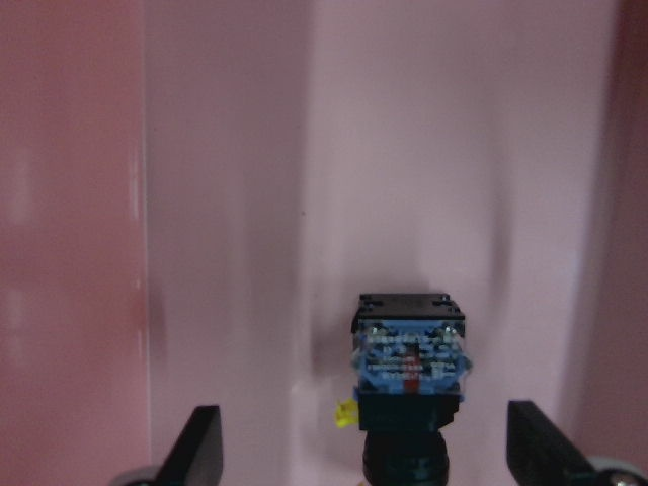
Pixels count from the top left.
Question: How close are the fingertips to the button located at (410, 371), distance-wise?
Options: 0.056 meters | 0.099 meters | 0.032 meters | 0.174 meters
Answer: 0.032 meters

